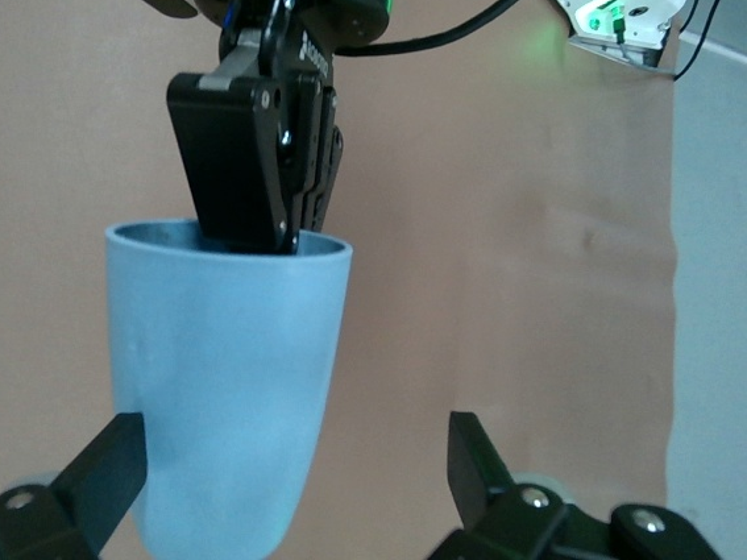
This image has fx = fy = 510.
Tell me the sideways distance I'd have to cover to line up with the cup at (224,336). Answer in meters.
Left 0.017 meters
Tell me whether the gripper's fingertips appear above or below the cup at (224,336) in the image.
Below
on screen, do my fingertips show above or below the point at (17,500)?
Above
